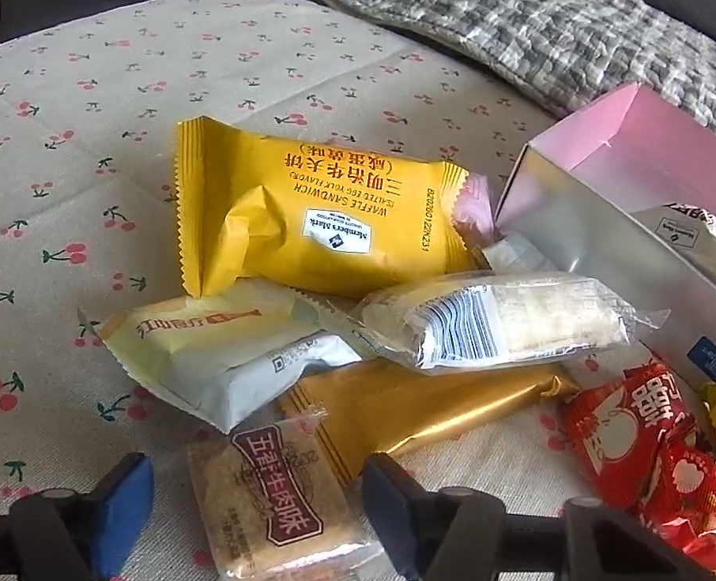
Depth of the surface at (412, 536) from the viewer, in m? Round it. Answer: 0.10 meters.
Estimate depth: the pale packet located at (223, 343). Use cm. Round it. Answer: 17 centimeters.
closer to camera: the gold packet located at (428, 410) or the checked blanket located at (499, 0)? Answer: The gold packet.
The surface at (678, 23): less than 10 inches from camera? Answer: No.
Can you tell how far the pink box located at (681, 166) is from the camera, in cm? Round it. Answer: 37 centimeters.
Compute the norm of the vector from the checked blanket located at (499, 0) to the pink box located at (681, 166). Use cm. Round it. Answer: 21 centimeters.
